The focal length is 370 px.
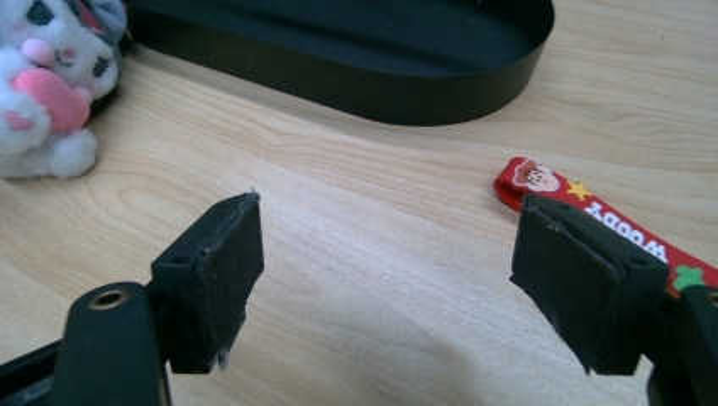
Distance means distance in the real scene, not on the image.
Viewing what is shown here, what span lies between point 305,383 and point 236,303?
0.172ft

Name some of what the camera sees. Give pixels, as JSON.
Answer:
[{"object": "red printed strap", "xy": [588, 207]}]

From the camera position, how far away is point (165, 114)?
198 millimetres

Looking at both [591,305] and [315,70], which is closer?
[591,305]

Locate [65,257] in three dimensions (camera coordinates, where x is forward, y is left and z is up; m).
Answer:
(0.146, 0.117, -0.022)

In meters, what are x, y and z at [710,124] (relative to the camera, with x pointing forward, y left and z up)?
(0.191, -0.184, 0.041)

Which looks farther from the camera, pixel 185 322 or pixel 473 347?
pixel 473 347

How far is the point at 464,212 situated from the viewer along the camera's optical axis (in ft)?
0.518

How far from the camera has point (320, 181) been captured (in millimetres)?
169

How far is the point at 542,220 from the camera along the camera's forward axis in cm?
8.5

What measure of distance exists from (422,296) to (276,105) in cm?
12.9

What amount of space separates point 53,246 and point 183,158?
0.207ft

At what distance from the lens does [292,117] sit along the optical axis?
0.642ft

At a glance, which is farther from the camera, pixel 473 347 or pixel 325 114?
pixel 325 114

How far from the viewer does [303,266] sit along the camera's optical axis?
0.469ft

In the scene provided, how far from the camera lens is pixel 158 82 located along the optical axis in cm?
21.6

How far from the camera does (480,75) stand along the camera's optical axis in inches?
6.70
